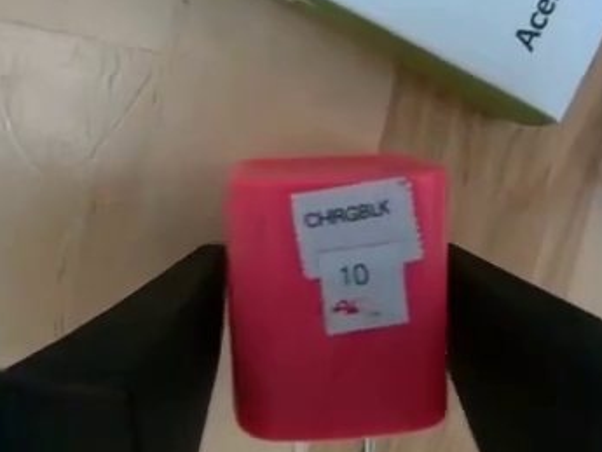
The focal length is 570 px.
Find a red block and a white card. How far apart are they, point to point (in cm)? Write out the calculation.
Red block: at (344, 384), depth ≈ 8.0 cm
White card: at (349, 217), depth ≈ 7.8 cm
Difference in the image plane ≈ 2.4 cm
Depth difference = 8.0 − 7.8 = 0.2 cm
Distance = √(difference in the image plane² + depth difference²) = √(2.4² + 0.2²) = 2.4 cm
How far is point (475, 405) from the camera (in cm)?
8.5
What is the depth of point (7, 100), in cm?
10.2
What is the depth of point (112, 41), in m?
0.102
